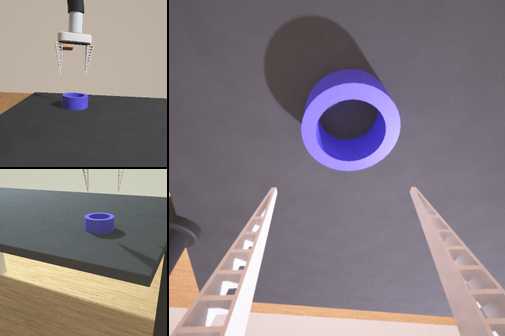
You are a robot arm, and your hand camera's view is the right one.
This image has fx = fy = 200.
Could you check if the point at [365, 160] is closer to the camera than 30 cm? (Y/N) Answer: Y
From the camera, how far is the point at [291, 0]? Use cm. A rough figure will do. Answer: 18 cm
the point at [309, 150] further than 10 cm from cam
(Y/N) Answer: Y
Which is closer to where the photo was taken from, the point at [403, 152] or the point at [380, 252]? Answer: The point at [403, 152]
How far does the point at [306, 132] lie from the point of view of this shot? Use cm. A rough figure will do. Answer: 22 cm
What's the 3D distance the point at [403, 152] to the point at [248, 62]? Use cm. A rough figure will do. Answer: 23 cm
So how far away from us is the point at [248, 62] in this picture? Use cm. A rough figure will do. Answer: 21 cm
